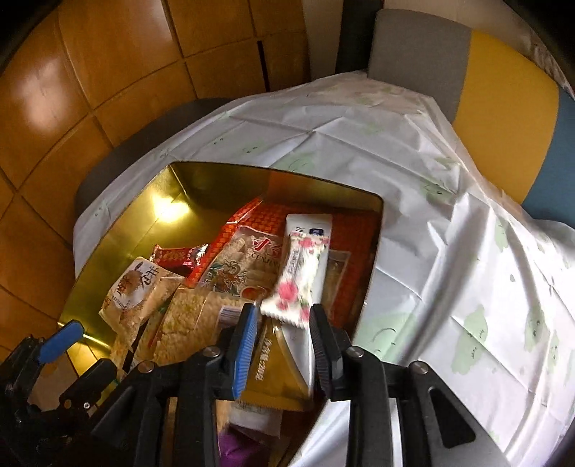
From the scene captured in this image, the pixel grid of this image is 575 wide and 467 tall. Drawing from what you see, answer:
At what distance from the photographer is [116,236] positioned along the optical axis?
213 mm

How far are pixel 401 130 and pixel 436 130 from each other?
11.6 centimetres

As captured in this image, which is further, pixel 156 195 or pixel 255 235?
pixel 156 195

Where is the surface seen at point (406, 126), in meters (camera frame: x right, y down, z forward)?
(0.228, -0.228, 0.313)

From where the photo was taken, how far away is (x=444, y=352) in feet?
0.443

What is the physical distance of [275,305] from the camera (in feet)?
0.444

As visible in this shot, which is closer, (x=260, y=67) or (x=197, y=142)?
(x=197, y=142)

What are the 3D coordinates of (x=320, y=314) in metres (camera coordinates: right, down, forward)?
(0.019, 0.030, 0.103)

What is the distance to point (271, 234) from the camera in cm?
20.4

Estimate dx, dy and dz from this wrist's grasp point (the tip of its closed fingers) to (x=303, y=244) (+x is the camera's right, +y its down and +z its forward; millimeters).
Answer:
(14, -41, 34)

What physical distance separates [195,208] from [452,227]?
12.10 inches

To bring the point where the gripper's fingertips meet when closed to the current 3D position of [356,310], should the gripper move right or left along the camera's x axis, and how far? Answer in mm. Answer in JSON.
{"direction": "right", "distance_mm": 47}

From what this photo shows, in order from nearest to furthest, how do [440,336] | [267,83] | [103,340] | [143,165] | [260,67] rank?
[440,336] < [103,340] < [143,165] < [260,67] < [267,83]

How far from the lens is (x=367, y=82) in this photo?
19.90 inches

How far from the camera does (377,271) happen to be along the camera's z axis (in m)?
0.184

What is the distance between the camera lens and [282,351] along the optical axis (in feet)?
0.413

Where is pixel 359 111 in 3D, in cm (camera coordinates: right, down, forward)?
(15.0, -27.1, 34.9)

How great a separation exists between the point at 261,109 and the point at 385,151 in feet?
0.924

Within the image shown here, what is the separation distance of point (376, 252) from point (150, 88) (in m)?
0.849

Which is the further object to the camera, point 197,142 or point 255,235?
point 197,142

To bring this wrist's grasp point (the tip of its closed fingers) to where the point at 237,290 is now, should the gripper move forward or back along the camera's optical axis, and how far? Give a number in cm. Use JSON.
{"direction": "forward", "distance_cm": 3.8}

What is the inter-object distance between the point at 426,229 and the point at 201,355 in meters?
0.224

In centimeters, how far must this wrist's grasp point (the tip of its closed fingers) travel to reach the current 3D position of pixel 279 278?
2.5

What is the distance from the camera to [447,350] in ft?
0.445

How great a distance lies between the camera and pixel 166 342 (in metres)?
0.127

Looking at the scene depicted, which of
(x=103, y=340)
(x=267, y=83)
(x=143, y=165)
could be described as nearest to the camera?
(x=103, y=340)

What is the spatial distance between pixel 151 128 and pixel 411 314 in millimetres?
778
